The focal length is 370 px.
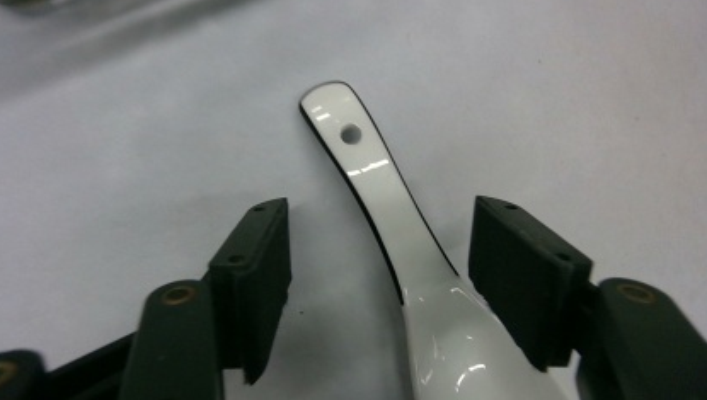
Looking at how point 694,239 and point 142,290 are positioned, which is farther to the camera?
point 694,239

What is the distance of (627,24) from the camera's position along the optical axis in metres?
0.14

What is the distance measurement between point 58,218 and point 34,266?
0.045 ft

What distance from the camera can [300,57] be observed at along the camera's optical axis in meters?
0.12

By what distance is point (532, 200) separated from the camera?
125 mm

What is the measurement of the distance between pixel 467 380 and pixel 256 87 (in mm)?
101

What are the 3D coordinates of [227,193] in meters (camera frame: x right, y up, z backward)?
(-0.037, 0.002, -0.109)

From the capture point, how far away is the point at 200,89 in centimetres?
11.0

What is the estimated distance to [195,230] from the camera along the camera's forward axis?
0.349 ft

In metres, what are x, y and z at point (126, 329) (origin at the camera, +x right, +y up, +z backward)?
(-0.063, -0.036, -0.101)

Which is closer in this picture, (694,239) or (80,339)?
(80,339)

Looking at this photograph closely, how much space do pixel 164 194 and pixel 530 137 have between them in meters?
0.12

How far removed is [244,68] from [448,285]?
0.09 m

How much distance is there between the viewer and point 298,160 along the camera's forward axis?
0.372 ft

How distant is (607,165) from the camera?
0.13 m

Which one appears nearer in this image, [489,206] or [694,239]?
[489,206]

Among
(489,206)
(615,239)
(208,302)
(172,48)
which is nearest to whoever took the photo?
(208,302)

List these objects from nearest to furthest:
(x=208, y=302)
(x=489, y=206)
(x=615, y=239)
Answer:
(x=208, y=302), (x=489, y=206), (x=615, y=239)

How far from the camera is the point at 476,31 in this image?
0.417ft

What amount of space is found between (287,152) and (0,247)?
0.08 m

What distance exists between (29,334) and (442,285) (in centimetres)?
11.1

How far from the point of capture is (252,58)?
113 millimetres

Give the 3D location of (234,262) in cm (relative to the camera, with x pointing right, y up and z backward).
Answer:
(-2.1, -1.1, -6.5)
